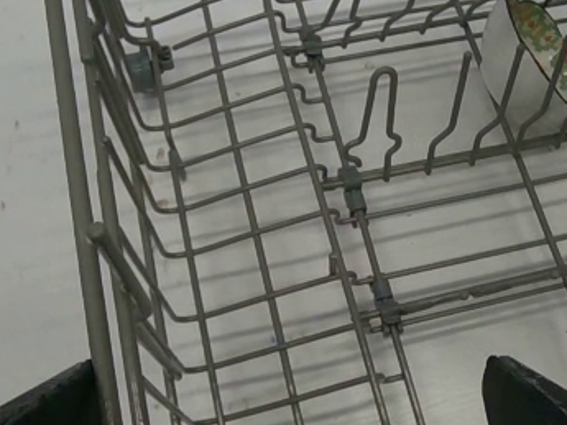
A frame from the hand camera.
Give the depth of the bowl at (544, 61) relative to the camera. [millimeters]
384 millimeters, roughly.

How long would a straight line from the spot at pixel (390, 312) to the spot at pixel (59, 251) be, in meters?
Close to 0.210 meters.

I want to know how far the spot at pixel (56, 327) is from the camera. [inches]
15.4 inches.

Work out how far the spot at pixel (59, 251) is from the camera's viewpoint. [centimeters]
About 41.2 centimeters from the camera.

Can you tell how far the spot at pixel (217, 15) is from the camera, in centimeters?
Approximately 48.2 centimeters.

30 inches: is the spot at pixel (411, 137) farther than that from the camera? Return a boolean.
False

